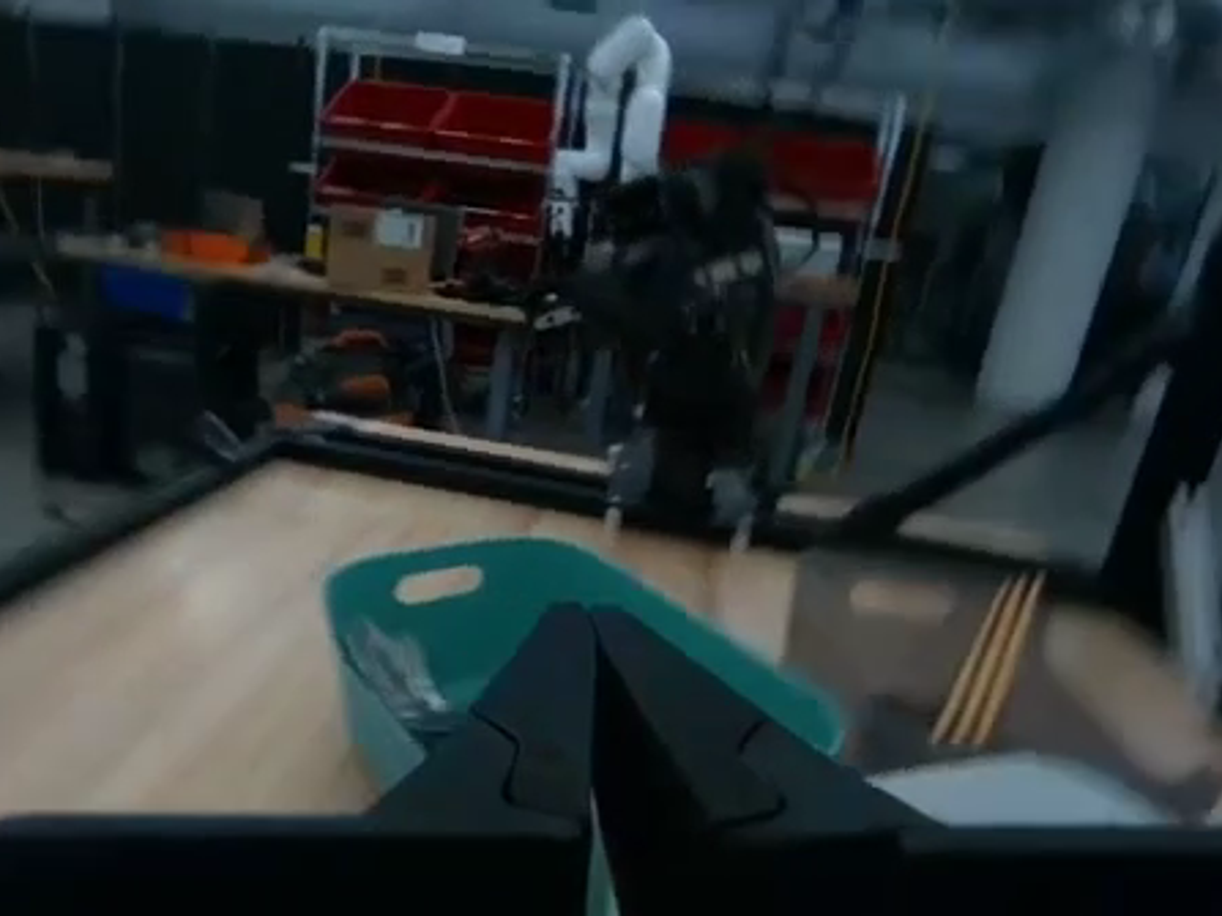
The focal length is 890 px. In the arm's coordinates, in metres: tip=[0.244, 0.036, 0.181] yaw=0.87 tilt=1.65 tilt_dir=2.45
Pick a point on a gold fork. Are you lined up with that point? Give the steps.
Gold fork: at (982, 684)
Going straight down, the gripper lands: below the image
Gap right in the image ≈ 0.233 m
Gap up in the image ≈ 0.292 m
Image right, in the arm's axes = (cos(yaw), sin(yaw)) = (cos(0.87), sin(0.87)) = (0.645, 0.764)
Image up, in the arm's axes = (-sin(yaw), cos(yaw)) = (-0.764, 0.645)
Move = gap right × image right + gap up × image up = 0.233 × (0.645, 0.764) + 0.292 × (-0.764, 0.645) = (-0.073, 0.366) m
Goal = tip + move = (0.244, 0.036) + (-0.073, 0.366) = (0.171, 0.402) m
Distance to move = √((-0.073)² + 0.366²) = 0.373 m
Lined up (within 0.02 m)? 0.373 ≥ 0.02, so no
